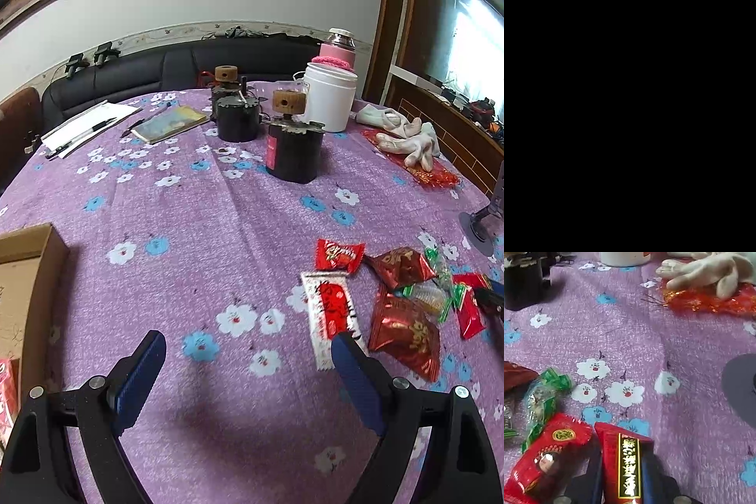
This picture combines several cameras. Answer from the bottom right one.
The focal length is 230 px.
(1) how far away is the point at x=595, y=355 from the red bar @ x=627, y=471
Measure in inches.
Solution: Approximately 4.5 in
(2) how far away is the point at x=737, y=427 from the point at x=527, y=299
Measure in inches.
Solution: Approximately 10.4 in
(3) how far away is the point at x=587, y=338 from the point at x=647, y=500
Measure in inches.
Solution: Approximately 6.4 in
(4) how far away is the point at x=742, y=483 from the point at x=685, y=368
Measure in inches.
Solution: Approximately 3.8 in
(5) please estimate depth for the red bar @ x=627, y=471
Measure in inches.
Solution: Approximately 4.0 in
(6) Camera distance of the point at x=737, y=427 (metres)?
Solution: Approximately 0.141 m
